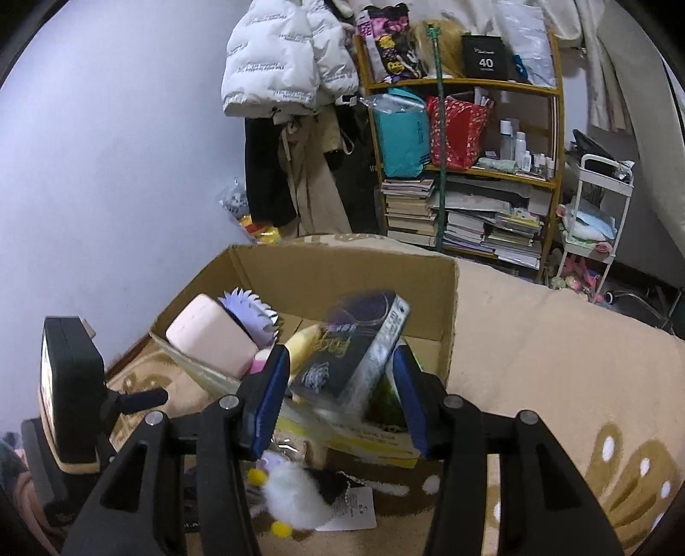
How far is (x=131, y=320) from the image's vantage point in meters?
0.883

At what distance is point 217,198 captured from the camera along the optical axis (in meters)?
1.051

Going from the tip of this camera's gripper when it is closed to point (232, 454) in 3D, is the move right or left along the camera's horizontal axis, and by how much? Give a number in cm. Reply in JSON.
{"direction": "left", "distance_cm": 2.9}

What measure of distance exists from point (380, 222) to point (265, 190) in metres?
0.500

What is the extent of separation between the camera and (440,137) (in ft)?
2.371

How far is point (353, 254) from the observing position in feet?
0.777

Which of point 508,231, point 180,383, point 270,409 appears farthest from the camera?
point 508,231

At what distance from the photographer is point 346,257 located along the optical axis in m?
0.242

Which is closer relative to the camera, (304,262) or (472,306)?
(304,262)

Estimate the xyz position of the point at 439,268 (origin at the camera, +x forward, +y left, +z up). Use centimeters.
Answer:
(21.0, -8.2, 1.3)

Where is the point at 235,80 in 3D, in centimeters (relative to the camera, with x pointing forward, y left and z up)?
(53.5, 29.8, 57.4)

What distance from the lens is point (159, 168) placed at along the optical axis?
81.1cm

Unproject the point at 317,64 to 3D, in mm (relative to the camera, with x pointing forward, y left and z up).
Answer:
(626, 74, 702)

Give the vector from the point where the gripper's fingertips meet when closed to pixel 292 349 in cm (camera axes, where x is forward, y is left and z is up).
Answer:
(2.6, 3.1, -0.3)

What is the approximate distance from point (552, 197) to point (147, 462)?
1070mm

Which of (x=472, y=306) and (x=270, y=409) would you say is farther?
(x=472, y=306)

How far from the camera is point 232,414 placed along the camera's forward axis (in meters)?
0.068

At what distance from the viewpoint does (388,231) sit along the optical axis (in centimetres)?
109.8

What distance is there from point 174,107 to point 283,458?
1224mm

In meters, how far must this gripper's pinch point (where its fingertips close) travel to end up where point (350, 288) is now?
0.138

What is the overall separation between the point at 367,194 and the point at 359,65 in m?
0.547

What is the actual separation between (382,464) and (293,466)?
7.7 centimetres

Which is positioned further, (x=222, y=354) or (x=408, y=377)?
(x=222, y=354)

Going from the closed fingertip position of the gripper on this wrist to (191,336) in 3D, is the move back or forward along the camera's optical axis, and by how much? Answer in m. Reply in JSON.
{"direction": "forward", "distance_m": 0.049}

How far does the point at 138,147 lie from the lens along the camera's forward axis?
0.706 meters

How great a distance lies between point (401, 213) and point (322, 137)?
0.437 meters

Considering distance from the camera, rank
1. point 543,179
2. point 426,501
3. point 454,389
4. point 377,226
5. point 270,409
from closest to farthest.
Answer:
1. point 270,409
2. point 426,501
3. point 454,389
4. point 543,179
5. point 377,226
